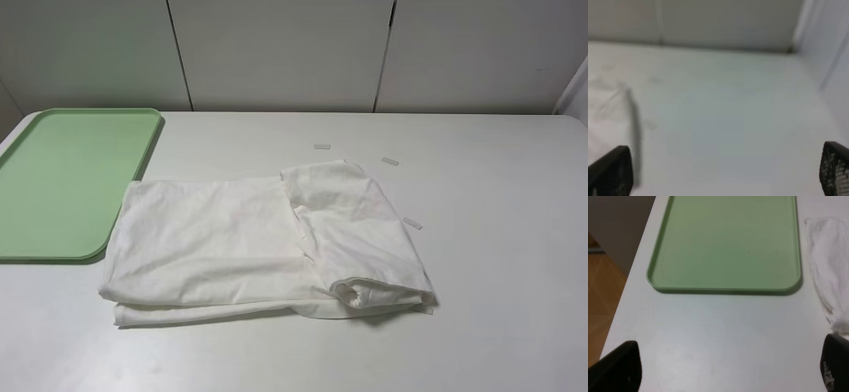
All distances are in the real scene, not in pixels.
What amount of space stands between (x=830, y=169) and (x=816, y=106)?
588 millimetres

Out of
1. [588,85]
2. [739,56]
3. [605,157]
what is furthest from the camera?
[739,56]

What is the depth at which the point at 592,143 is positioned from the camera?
483 mm

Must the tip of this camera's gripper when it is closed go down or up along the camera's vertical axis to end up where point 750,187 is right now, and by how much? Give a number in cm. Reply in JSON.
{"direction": "down", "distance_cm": 13.0}

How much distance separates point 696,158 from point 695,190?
0.068 metres

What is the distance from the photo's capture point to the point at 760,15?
0.741 meters

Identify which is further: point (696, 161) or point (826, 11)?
point (826, 11)

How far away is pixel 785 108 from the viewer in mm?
641

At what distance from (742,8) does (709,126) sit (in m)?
0.376

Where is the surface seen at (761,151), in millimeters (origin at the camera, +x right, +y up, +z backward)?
(86, -111, -517)

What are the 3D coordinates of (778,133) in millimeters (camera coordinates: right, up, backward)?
(133, -79, -565)

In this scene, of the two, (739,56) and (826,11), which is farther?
(739,56)

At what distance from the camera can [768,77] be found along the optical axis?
0.745m

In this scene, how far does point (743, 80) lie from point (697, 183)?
35.6 centimetres

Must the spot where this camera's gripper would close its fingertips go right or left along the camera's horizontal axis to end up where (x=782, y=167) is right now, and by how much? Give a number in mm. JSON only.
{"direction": "right", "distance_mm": 121}

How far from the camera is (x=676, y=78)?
685 millimetres

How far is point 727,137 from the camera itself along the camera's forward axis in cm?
53.7

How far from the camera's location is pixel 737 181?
45.5cm

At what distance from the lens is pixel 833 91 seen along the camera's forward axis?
60.2cm

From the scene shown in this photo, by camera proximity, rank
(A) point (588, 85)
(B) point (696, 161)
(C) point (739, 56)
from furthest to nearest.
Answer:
(C) point (739, 56) > (A) point (588, 85) > (B) point (696, 161)

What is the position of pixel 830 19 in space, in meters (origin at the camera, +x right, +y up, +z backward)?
(0.268, 0.190, -0.603)

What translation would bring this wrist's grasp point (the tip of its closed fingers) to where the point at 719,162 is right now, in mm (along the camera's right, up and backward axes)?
(-1, -95, -363)

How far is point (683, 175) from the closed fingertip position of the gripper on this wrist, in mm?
356

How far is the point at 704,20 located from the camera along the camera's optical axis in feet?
2.447

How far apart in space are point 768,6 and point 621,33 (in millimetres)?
448

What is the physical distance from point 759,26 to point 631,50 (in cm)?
39.7
